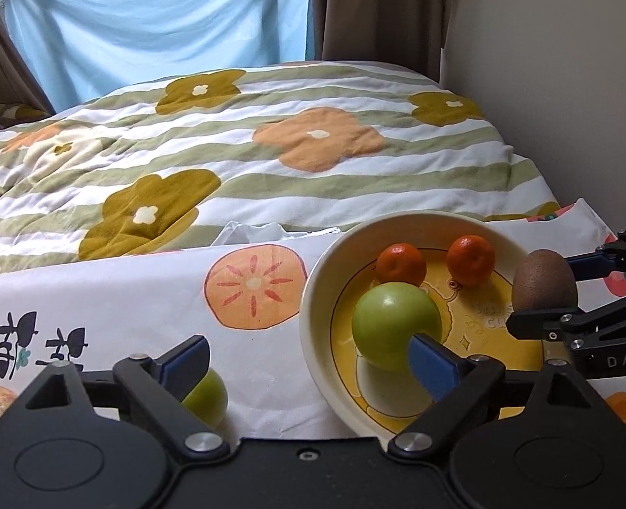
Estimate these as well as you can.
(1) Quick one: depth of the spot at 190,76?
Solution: about 41.1 inches
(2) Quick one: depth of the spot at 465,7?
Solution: about 37.8 inches
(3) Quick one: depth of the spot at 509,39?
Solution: about 32.2 inches
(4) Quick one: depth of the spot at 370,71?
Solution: about 41.7 inches
